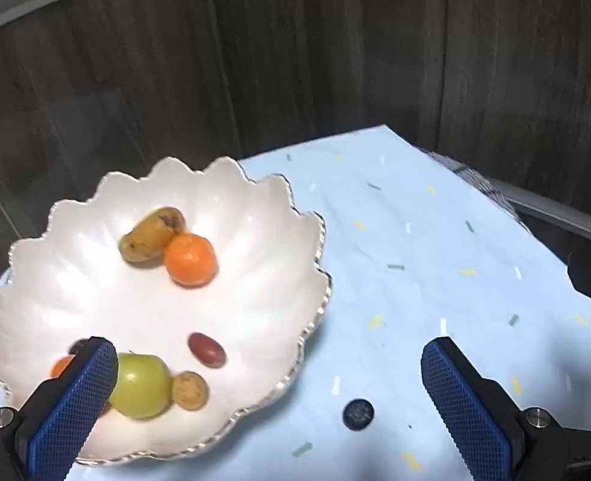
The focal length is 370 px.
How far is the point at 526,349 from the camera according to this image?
0.24 m

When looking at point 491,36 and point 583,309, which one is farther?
point 491,36

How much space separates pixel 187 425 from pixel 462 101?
0.47m

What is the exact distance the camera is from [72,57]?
1.208 feet

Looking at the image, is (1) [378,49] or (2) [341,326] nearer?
(2) [341,326]

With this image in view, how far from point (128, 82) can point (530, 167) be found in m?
0.57

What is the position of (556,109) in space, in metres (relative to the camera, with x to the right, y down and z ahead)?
(0.322, -0.156, 0.349)

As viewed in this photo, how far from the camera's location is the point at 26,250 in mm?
277

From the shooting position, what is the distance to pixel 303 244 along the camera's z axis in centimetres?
27.8

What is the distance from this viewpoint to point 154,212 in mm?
312

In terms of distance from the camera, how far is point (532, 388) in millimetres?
218

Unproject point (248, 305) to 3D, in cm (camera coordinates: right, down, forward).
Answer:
(-3.8, 5.3, 29.4)

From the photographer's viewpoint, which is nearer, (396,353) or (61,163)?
(396,353)

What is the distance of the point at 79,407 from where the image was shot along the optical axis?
0.252ft

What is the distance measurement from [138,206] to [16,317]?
162mm

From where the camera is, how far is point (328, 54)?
48.7cm

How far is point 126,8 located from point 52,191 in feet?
0.90

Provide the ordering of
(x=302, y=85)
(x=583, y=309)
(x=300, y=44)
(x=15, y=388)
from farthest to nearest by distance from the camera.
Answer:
(x=302, y=85)
(x=300, y=44)
(x=583, y=309)
(x=15, y=388)

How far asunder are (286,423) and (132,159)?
1.476ft

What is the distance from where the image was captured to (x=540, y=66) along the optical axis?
32.9 centimetres

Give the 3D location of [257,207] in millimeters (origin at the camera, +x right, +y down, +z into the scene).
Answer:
(-33, -29, 325)

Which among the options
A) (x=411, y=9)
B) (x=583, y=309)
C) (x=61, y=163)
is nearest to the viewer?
(x=583, y=309)

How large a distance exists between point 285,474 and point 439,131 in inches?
17.75
